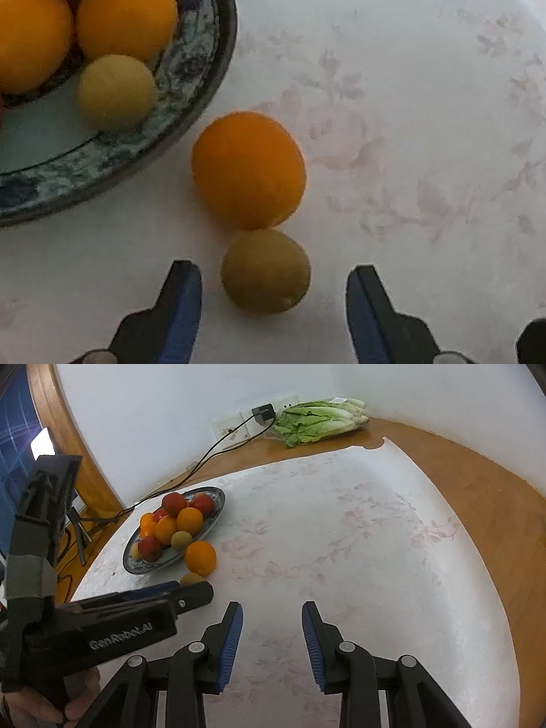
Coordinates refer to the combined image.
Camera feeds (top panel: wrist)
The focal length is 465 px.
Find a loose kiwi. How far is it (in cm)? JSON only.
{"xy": [264, 270], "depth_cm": 11.6}
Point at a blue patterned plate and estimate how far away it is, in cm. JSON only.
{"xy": [169, 133], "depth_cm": 13.0}
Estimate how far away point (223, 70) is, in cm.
14.7
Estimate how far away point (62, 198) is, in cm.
11.5
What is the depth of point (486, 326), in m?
0.140
